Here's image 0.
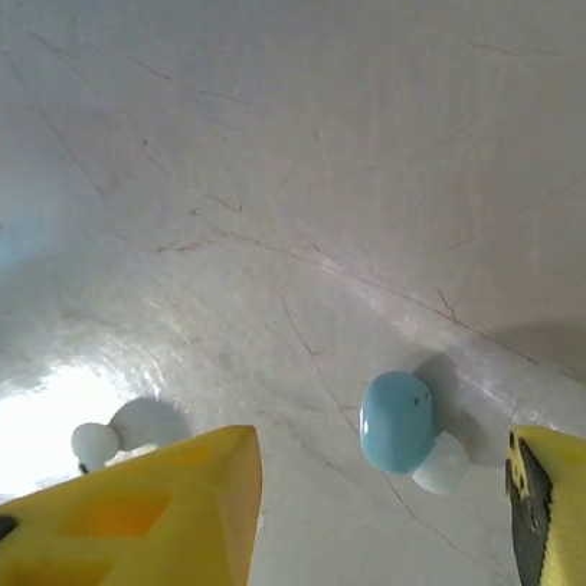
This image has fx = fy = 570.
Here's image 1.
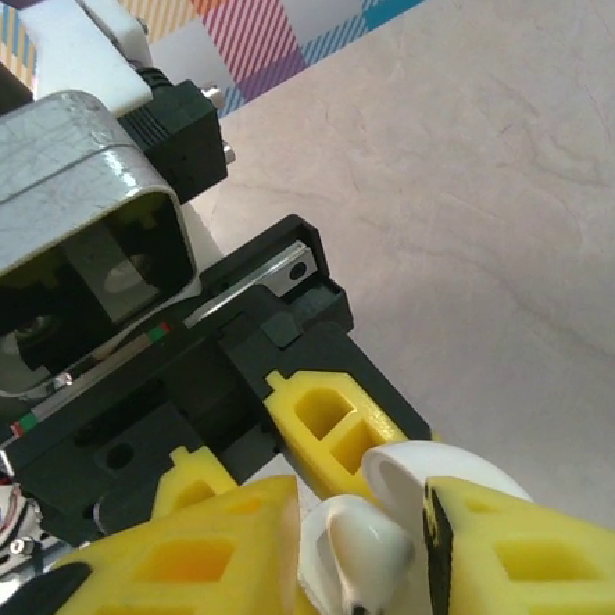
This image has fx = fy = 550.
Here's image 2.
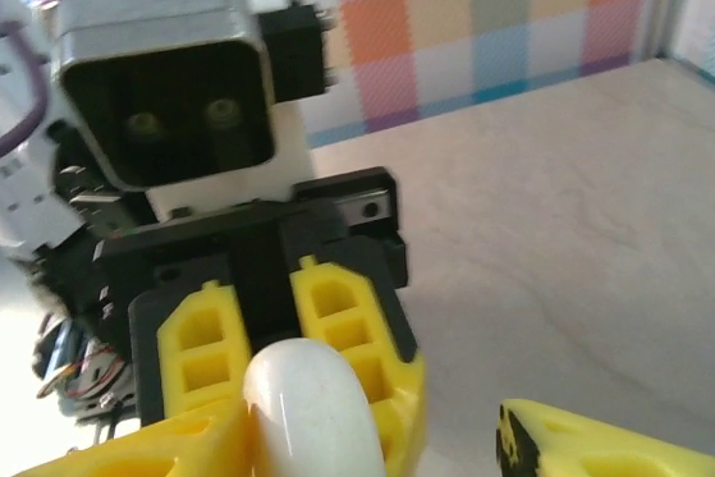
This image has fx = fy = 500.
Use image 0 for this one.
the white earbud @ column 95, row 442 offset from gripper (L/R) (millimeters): left by 91
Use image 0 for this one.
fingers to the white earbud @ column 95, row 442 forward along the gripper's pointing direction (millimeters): 65
